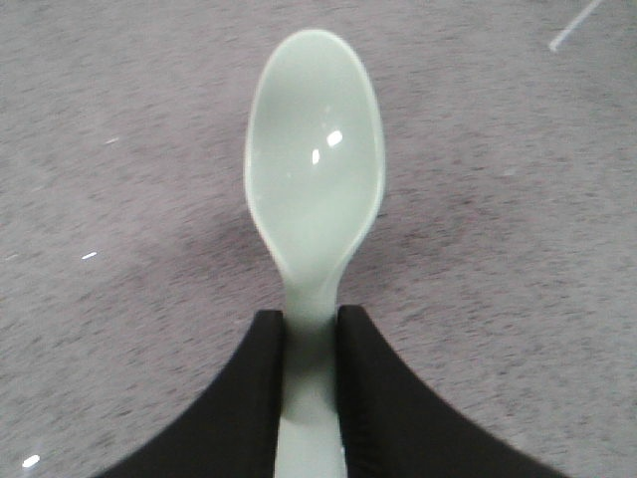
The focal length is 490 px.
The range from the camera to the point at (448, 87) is 36.3cm.
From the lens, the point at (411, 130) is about 35.0cm away.
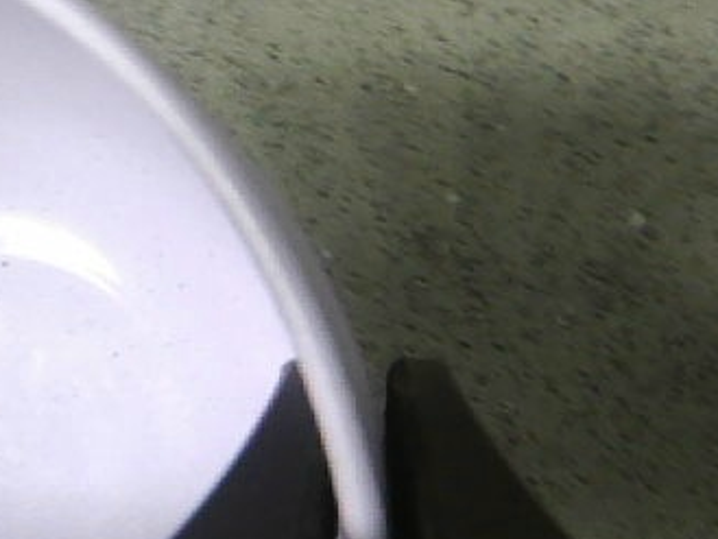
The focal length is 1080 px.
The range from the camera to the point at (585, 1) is 32.8cm.
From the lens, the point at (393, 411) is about 10.5cm away.
